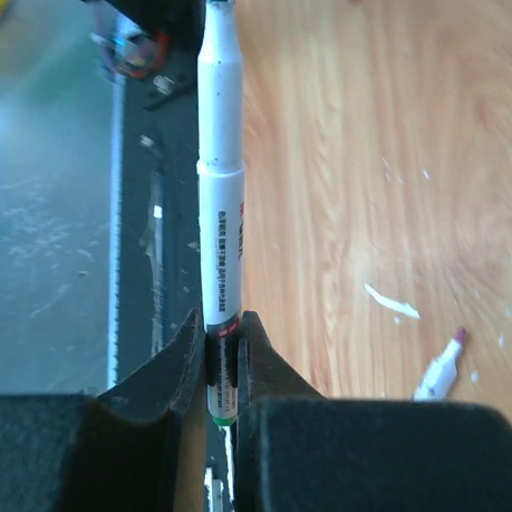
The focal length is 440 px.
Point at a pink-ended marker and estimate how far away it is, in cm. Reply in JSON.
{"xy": [438, 379], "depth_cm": 20.9}
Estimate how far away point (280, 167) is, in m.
0.30
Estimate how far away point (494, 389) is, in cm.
20.3
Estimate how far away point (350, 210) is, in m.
0.26
